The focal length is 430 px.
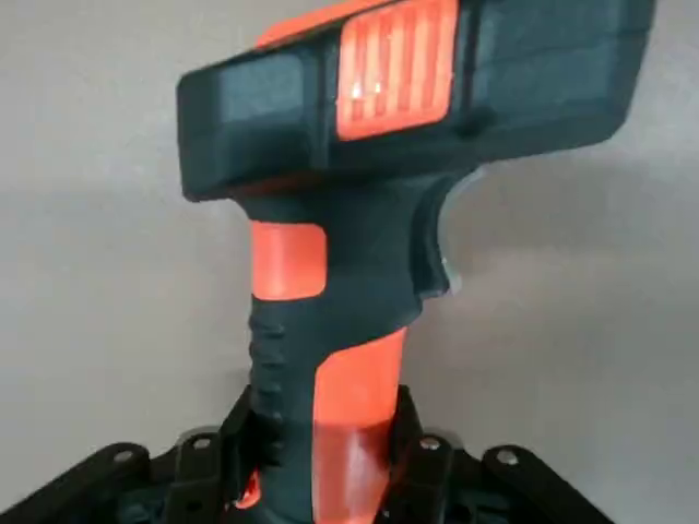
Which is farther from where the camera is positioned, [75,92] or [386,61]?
[75,92]

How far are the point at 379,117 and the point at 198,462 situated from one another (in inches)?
3.47

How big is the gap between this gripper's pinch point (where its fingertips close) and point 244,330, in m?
0.043

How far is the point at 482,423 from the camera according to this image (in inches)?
6.48

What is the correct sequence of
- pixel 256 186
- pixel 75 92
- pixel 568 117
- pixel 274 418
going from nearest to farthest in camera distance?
pixel 568 117 < pixel 256 186 < pixel 274 418 < pixel 75 92

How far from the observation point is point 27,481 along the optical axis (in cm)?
18.8

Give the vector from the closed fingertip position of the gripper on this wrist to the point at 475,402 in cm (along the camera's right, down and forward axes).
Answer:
(5.6, 0.1, 0.7)

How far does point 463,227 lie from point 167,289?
0.113m

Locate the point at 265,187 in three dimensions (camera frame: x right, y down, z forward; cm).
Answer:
(-2.1, -2.0, 10.2)

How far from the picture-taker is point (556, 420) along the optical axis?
0.162 metres

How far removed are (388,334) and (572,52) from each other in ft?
0.252

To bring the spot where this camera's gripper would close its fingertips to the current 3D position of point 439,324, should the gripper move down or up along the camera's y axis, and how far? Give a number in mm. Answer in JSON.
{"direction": "up", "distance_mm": 30}

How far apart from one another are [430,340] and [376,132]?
0.303ft

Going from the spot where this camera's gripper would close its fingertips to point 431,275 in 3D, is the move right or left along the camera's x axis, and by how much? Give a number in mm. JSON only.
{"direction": "right", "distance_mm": 31}

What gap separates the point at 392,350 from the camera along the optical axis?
4.73 inches

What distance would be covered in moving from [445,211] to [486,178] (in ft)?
0.058

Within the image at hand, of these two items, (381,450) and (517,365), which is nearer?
(381,450)

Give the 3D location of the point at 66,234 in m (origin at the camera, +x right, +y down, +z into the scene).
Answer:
(-0.109, -0.013, 0.161)

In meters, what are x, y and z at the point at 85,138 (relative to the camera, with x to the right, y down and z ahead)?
(-0.096, -0.047, 0.152)

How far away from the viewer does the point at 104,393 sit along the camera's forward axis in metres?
0.175

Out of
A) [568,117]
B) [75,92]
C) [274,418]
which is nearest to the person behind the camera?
[568,117]

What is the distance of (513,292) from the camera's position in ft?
0.501

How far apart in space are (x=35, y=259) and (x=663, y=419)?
249mm

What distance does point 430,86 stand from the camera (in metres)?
0.084

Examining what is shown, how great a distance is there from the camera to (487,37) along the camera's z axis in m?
0.079

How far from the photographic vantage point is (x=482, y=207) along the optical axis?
147 millimetres

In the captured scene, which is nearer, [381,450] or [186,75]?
[186,75]
